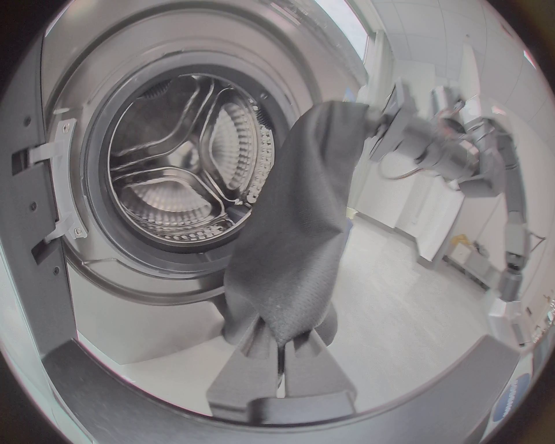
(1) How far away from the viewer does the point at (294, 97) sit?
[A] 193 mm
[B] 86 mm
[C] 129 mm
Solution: A
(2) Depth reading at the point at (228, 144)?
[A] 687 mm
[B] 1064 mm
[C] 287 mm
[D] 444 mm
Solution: D
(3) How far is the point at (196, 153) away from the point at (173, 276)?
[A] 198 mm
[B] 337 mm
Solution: B
